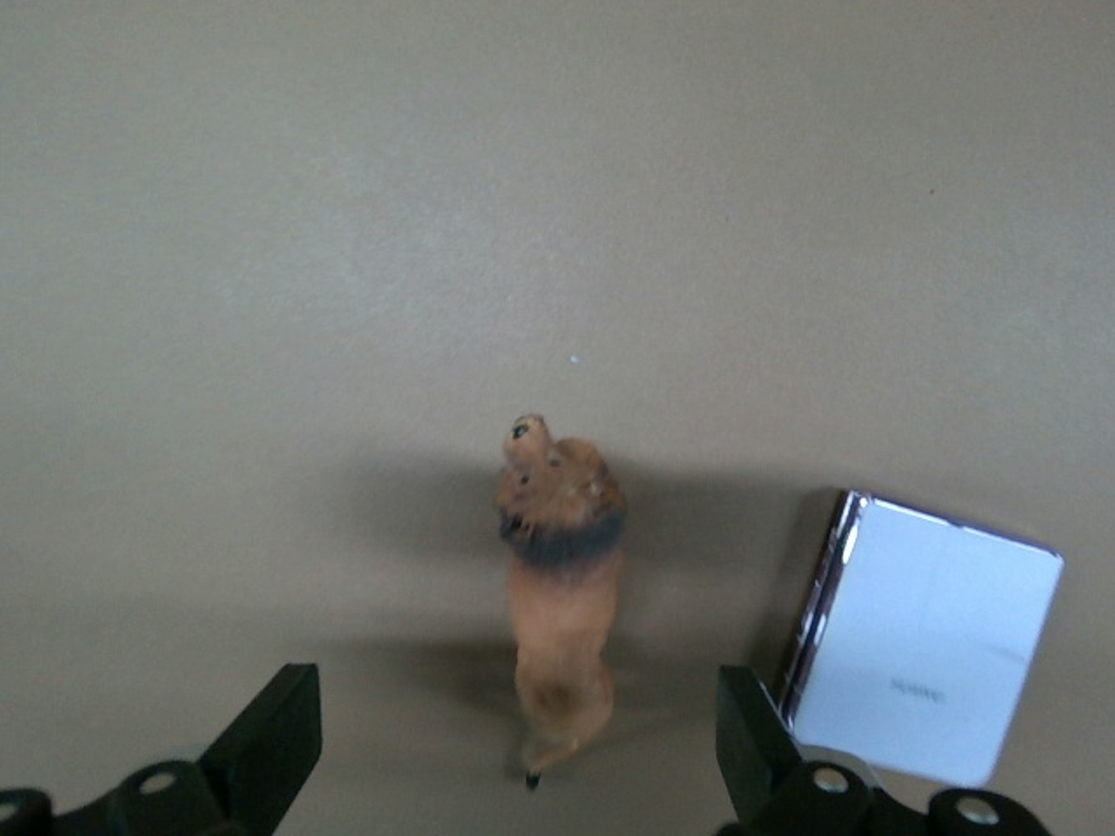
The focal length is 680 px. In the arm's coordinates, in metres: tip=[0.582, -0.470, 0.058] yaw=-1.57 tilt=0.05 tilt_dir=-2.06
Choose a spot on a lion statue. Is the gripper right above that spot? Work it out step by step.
Lion statue: at (558, 601)
Going straight down, the gripper lands at: (521, 652)
Error right in the image ≈ 0.010 m
Error up in the image ≈ 0.017 m
Image right, in the arm's axes = (cos(yaw), sin(yaw)) = (cos(-1.57), sin(-1.57)) = (0.001, -1.000)
Image up, in the arm's axes = (-sin(yaw), cos(yaw)) = (1.000, 0.001)
Move = error right · image right + error up · image up = 0.010 · (0.001, -1.000) + 0.017 · (1.000, 0.001) = (0.017, -0.010) m
Goal = tip + move = (0.582, -0.470) + (0.017, -0.010) = (0.599, -0.480) m
Length of the move = √(0.017² + (-0.010)²) = 0.01972 m
Lined up (within 0.02 m)? 0.01972 < 0.02, so yes
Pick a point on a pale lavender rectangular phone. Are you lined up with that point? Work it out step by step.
Pale lavender rectangular phone: at (920, 638)
Going straight down, the gripper lands at: (521, 652)
Error right in the image ≈ 0.135 m
Error up in the image ≈ -0.021 m (as if seen from straight overhead; perspective puts the point's pixel above the landing spot)
Image right, in the arm's axes = (cos(yaw), sin(yaw)) = (cos(-1.57), sin(-1.57)) = (0.001, -1.000)
Image up, in the arm's axes = (-sin(yaw), cos(yaw)) = (1.000, 0.001)
Move = error right · image right + error up · image up = 0.135 · (0.001, -1.000) + (-0.021) · (1.000, 0.001) = (-0.021, -0.135) m
Goal = tip + move = (0.582, -0.470) + (-0.021, -0.135) = (0.561, -0.605) m
Length of the move = √((-0.021)² + (-0.135)²) = 0.137 m
Lined up (within 0.02 m)? 0.137 ≥ 0.02, so no
